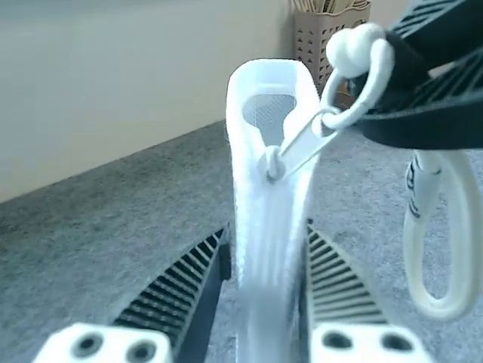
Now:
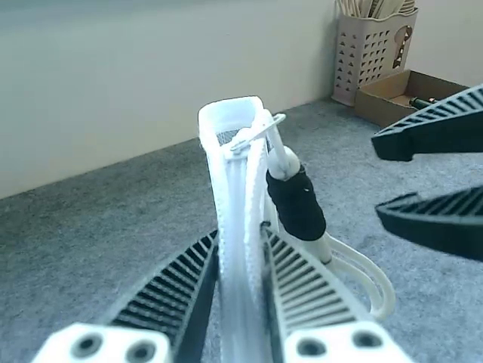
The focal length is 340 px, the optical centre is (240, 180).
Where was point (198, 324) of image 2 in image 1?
on the gripper
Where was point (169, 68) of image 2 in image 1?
[120, 73]
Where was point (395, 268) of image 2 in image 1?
[367, 264]
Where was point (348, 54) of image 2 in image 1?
[306, 51]
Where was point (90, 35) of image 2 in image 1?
[28, 42]
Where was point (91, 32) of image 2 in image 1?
[29, 39]
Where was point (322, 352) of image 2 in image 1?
on the gripper
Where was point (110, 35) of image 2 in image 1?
[51, 41]
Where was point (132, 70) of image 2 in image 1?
[79, 77]
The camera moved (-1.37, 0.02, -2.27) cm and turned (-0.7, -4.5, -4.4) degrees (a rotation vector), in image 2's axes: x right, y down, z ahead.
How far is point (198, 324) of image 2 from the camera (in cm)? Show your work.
Match in image 1: it moves with the camera, so can't triangulate
Estimated depth ≈ 10.0 cm
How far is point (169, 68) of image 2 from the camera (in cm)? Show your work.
Match in image 1: (120, 73)
Lens distortion: small
With the camera's turn undone = (120, 73) rotated by (0.7, 4.5, 4.4) degrees = (157, 63)
Disparity in x = 157 - 169 = -12 px
Pixels from centre = 157 - 240 = -83 px
Depth = (focal length * move right - pixels from centre * move ahead) / disparity = (340 * (-1.37) - (-83) * (-2.27)) / (-12) = (-465.8 - 188.41) / (-12) = -654.21 / (-12) = 54.5 cm
